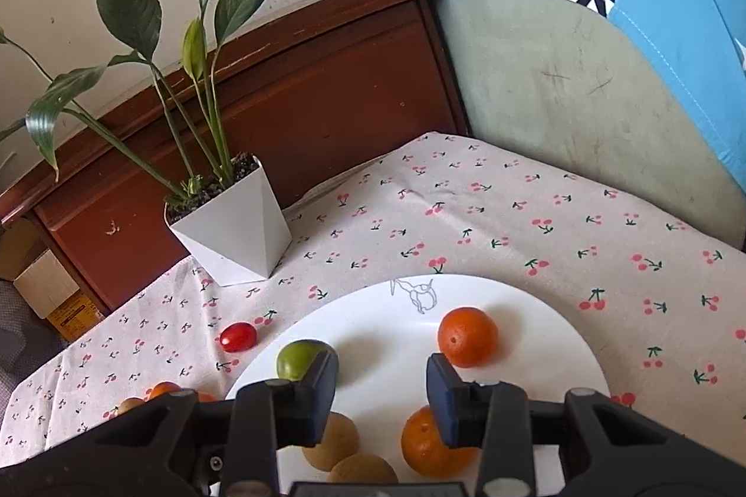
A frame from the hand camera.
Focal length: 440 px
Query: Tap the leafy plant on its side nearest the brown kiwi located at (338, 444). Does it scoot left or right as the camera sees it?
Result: left
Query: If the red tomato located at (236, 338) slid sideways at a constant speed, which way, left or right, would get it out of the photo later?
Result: right
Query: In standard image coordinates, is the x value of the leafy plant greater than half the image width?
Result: no
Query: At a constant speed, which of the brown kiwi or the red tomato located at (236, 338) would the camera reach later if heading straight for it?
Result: the red tomato
